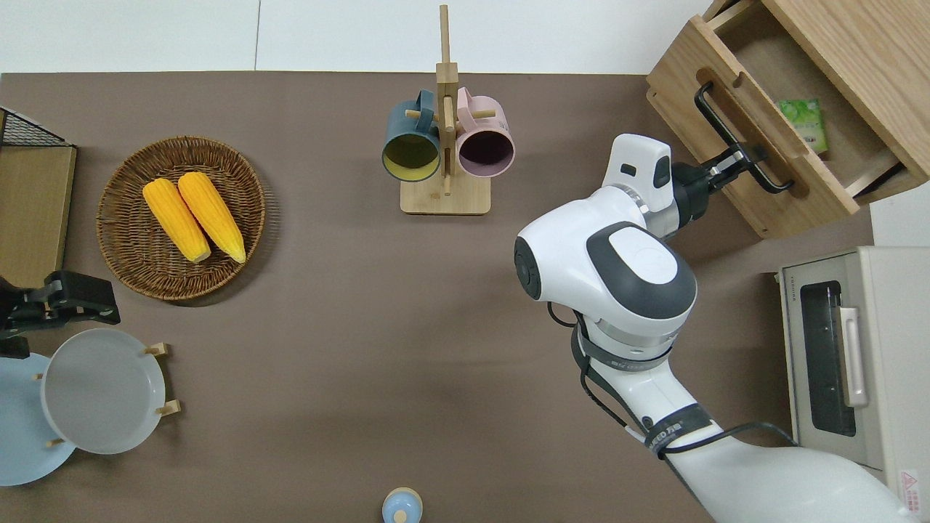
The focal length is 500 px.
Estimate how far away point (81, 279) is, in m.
0.450
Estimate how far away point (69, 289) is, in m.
0.433
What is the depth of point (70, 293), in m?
0.431
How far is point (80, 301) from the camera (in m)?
0.442
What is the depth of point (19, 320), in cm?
43.1
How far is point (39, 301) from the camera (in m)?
0.432
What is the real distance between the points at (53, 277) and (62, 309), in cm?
4.5
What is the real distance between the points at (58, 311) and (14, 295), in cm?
5.2
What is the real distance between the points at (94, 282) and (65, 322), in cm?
4.1
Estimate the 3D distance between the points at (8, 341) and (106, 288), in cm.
11.9
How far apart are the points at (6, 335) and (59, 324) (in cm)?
4.4
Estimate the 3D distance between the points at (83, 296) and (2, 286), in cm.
5.4
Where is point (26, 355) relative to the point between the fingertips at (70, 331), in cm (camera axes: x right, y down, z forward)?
-3.6, 2.3, -1.0
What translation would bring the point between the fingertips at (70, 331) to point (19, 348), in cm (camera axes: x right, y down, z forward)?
-3.8, 1.4, -1.6
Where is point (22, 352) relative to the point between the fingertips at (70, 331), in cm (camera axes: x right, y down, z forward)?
-3.7, 1.9, -1.3
